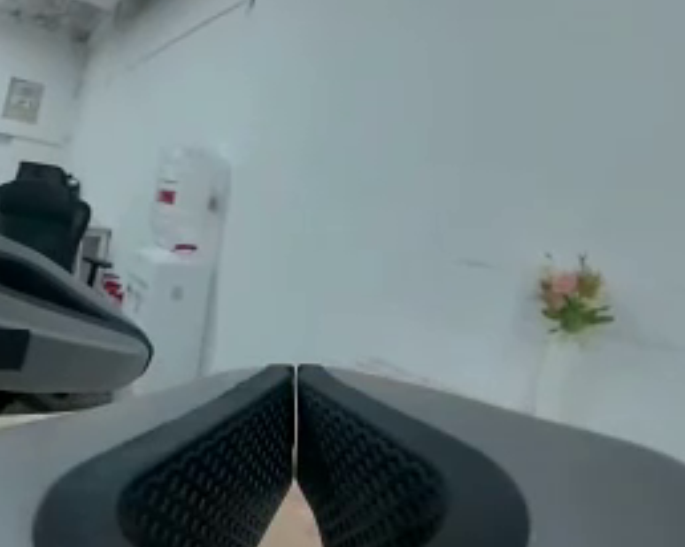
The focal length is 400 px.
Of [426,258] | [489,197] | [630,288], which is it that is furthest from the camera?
[426,258]

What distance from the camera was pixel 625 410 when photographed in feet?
2.384

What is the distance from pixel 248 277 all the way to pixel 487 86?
41.83 inches

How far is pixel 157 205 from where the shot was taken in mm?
1568

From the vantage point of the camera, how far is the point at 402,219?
107.0 cm

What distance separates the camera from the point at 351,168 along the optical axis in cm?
118.0

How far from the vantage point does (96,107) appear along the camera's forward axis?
329.9 cm

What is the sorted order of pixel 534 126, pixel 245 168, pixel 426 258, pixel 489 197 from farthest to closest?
pixel 245 168 > pixel 426 258 > pixel 489 197 > pixel 534 126

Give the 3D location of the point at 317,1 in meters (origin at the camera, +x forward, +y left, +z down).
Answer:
(1.272, 0.085, -1.017)

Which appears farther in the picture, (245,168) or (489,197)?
(245,168)

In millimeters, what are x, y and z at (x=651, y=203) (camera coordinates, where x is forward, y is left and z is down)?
(679, -605, -103)

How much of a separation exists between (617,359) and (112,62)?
4.201m

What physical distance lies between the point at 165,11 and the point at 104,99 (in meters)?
1.282

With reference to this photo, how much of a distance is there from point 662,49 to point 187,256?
167.8 centimetres

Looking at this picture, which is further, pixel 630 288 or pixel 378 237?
pixel 378 237

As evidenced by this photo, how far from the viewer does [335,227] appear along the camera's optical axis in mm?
1227

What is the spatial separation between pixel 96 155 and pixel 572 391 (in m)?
3.756

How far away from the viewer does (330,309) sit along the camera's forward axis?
4.060ft

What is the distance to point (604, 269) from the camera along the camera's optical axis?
29.58 inches

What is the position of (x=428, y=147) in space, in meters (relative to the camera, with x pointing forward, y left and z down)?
(1.005, -0.232, -0.323)

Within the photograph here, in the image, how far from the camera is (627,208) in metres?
0.710

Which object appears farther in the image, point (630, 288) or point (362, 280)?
point (362, 280)

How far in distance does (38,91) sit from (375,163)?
4.924 m
